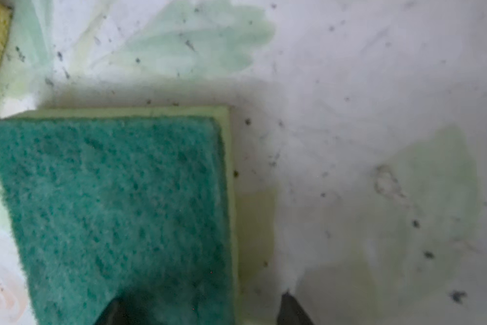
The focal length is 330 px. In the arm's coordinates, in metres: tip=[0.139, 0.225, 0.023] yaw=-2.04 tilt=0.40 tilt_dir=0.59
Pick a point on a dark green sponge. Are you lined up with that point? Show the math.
Dark green sponge: pixel (116, 202)
Spot straight below the gripper: (198, 314)
Error right in the image ≈ -0.020 m
Error up in the image ≈ 0.033 m
Image right, in the arm's axes = (cos(yaw), sin(yaw)) = (cos(-2.04), sin(-2.04)) = (-0.452, -0.892)
Image up, in the arm's axes = (-sin(yaw), cos(yaw)) = (0.892, -0.452)
Move = error right × image right + error up × image up = -0.020 × (-0.452, -0.892) + 0.033 × (0.892, -0.452) = (0.038, 0.003) m
New position = tip + move = (0.139, 0.225) + (0.038, 0.003) = (0.177, 0.228) m
Length of the move = √(0.038² + 0.003²) = 0.038 m
Lined up (within 0.02 m)? 0.038 ≥ 0.02, so no
